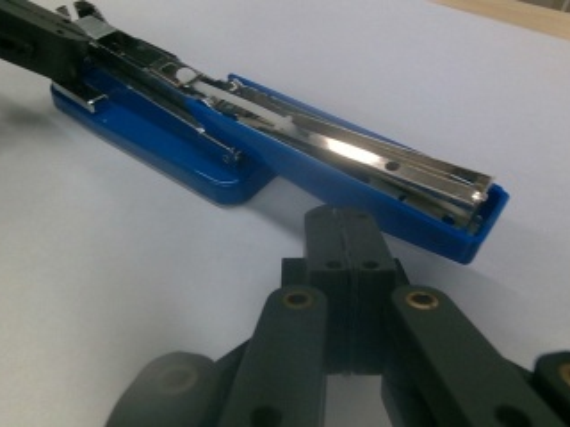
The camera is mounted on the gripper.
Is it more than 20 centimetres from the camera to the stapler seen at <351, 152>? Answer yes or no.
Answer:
no
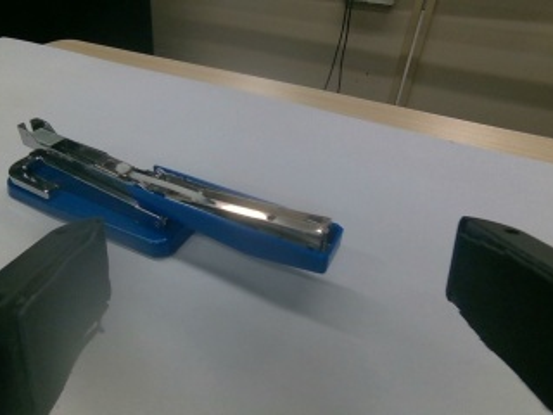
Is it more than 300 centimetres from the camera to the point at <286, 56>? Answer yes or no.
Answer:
no
